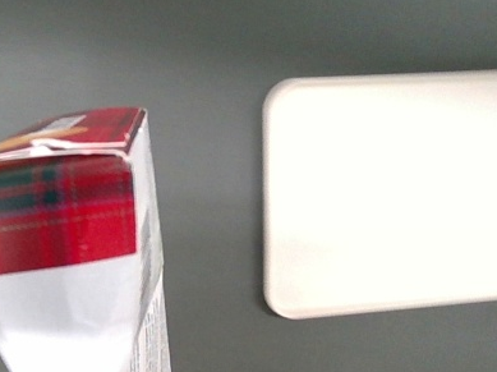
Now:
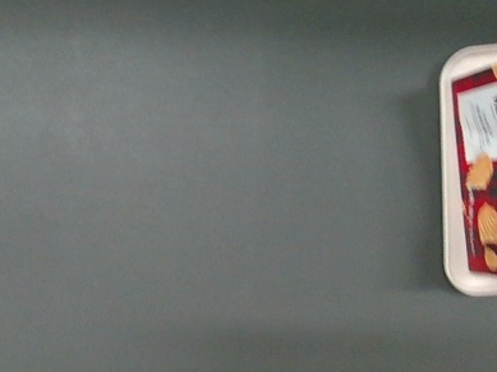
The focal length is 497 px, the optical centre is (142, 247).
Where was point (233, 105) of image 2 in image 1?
hidden
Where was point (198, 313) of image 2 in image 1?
hidden
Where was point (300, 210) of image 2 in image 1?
hidden
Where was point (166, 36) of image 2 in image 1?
out of view
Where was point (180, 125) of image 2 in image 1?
hidden
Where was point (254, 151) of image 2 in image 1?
hidden
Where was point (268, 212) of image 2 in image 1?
hidden
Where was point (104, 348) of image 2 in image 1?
out of view
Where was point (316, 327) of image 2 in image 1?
hidden
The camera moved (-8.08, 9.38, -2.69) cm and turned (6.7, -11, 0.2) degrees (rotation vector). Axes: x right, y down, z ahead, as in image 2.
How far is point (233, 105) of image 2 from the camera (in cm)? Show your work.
Same point in image 1: hidden, so can't triangulate
Depth by eye ~ 55.3 cm
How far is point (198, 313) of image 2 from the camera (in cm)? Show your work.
Same point in image 1: hidden, so can't triangulate
Depth by eye ~ 57.6 cm
